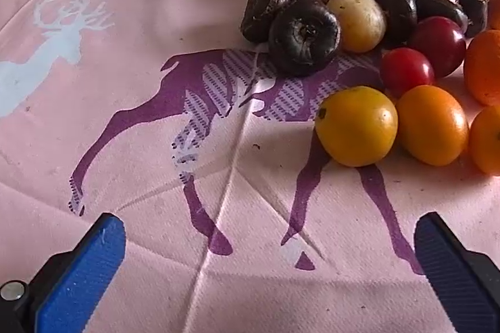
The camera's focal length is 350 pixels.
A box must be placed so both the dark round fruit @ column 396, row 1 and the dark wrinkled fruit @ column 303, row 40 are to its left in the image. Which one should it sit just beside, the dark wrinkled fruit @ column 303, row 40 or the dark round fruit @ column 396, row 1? the dark round fruit
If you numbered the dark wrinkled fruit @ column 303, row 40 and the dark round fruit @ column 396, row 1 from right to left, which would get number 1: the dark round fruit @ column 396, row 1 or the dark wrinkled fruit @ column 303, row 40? the dark round fruit
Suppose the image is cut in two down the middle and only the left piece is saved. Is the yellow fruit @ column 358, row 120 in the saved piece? no
